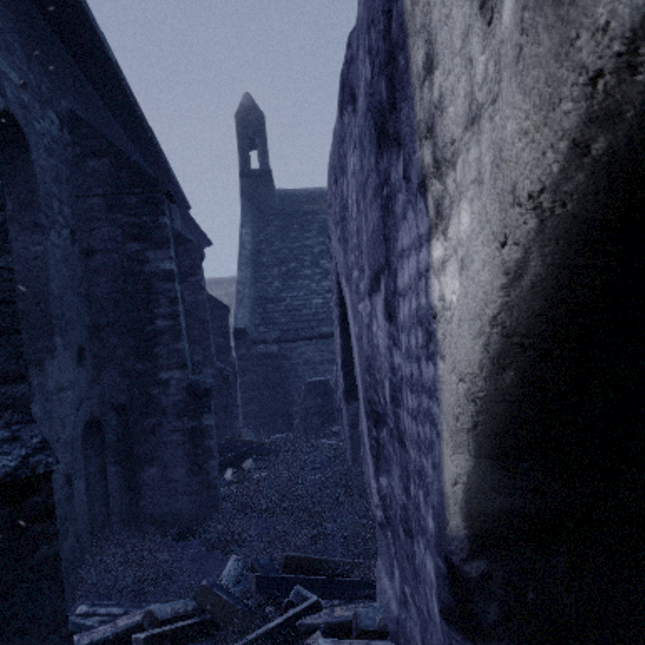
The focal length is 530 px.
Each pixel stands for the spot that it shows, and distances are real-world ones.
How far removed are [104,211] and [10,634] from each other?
6096mm

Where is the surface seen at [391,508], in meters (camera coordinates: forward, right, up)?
(3.59, 0.48, -1.27)

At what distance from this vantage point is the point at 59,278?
22.0 ft

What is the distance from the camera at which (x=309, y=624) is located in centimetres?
427

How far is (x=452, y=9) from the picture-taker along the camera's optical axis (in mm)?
1160

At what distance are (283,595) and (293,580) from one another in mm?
160

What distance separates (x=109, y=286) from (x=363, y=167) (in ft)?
18.9

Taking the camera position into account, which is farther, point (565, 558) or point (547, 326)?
point (565, 558)

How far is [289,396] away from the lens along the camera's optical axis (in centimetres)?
1613

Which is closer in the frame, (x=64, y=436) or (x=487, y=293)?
(x=487, y=293)

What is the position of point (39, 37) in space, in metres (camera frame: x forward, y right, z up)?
(7.00, -3.55, 3.58)

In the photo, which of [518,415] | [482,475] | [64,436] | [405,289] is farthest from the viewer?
[64,436]

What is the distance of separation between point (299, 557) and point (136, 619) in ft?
5.08

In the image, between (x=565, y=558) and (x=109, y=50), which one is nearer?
(x=565, y=558)

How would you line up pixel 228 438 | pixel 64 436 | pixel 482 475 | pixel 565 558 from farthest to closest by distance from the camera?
1. pixel 228 438
2. pixel 64 436
3. pixel 565 558
4. pixel 482 475

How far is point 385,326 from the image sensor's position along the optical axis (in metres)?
2.75

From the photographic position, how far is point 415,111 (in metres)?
1.59

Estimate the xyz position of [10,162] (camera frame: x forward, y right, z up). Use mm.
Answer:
(6286, -3523, 1801)

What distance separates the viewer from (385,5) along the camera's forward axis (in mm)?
1873

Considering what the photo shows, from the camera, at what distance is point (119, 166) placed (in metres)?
7.73

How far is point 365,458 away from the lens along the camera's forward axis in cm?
446

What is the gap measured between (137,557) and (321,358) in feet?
33.6

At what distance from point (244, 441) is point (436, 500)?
10829mm
